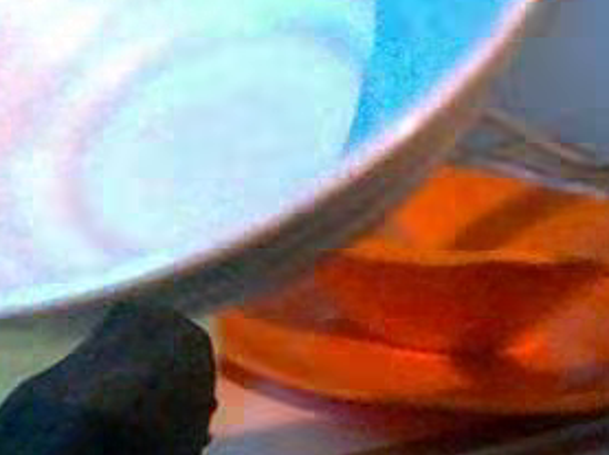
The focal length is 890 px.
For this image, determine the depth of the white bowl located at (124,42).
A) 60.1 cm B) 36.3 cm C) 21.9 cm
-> C
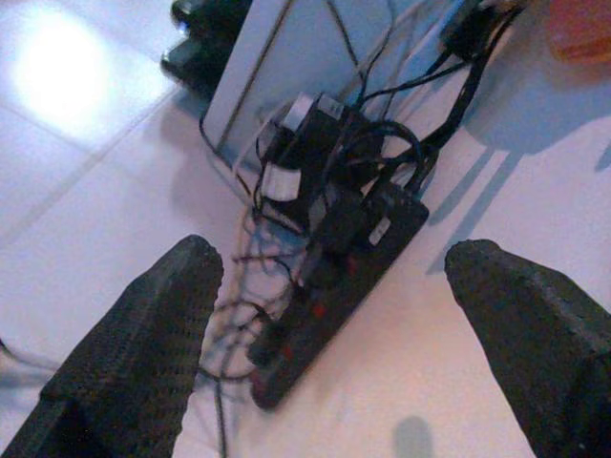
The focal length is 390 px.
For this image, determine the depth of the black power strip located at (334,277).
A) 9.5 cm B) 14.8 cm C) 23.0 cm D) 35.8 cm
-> D
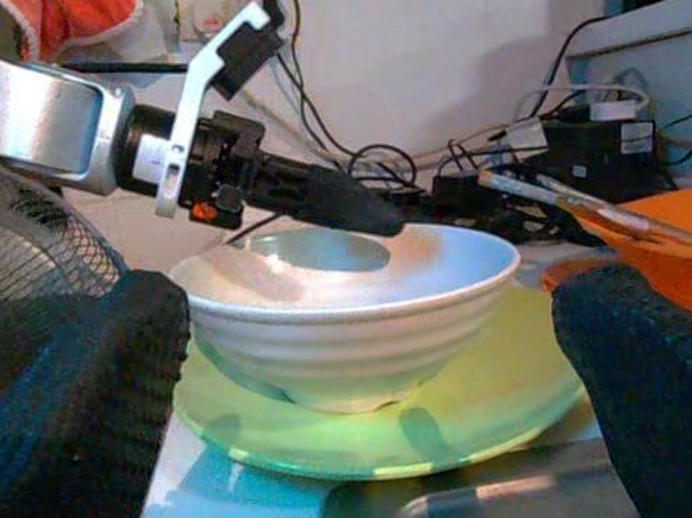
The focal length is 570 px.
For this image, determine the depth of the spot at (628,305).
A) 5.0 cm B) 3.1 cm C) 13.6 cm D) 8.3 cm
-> D
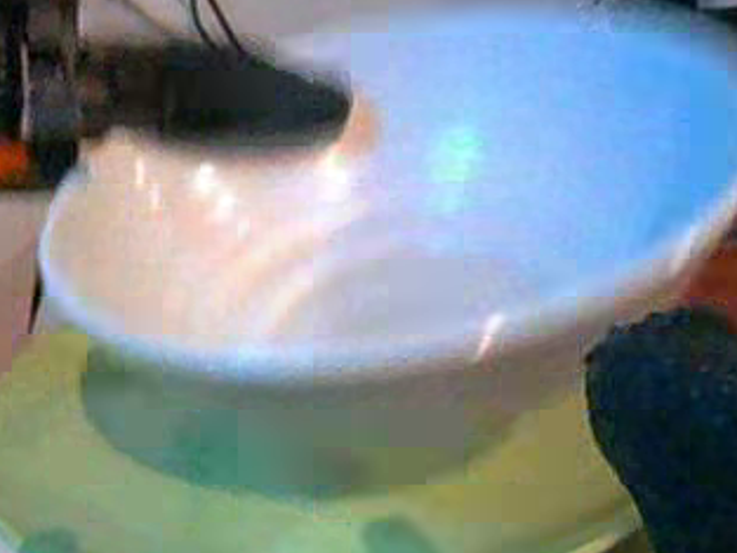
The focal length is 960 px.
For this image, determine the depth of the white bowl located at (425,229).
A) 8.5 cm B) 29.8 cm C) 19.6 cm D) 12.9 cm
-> B
